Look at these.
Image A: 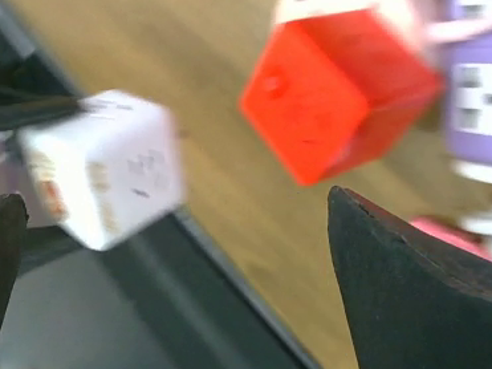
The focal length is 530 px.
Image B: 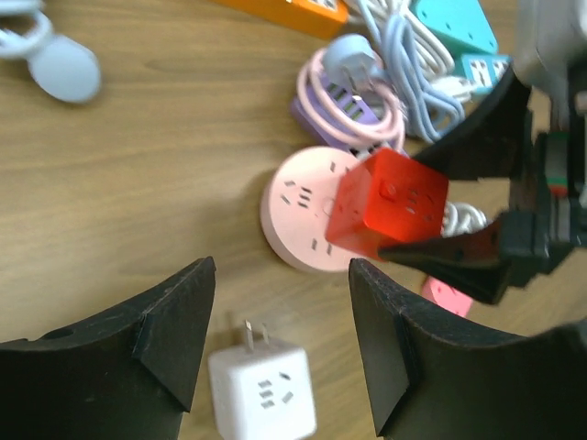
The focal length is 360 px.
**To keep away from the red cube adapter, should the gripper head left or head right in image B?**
left

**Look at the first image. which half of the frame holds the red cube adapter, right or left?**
right

